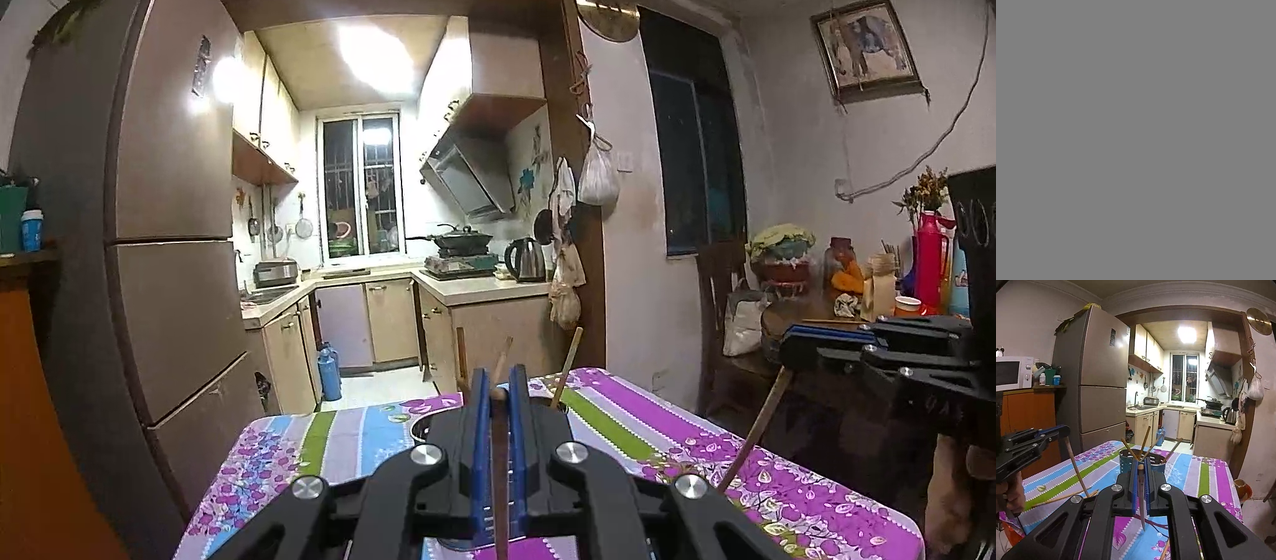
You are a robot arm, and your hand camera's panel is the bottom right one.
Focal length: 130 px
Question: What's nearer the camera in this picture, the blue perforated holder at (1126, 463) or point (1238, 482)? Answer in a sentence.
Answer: Of the blue perforated holder at (1126, 463) and point (1238, 482), the lower depth value goes to the blue perforated holder at (1126, 463).

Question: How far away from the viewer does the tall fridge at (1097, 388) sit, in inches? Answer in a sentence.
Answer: The tall fridge at (1097, 388) is at a depth of 38.4 inches.

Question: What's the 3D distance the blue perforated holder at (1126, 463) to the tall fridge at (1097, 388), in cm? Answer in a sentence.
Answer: The distance separating the blue perforated holder at (1126, 463) and the tall fridge at (1097, 388) is roughly 75.5 centimeters.

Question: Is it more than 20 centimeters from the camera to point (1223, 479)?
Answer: Yes

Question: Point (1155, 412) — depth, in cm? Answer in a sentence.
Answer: Along the camera's viewing axis, point (1155, 412) is 253.8 centimeters out.

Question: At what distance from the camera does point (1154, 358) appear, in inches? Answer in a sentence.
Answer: The z-distance from the camera to point (1154, 358) is 101.0 inches.

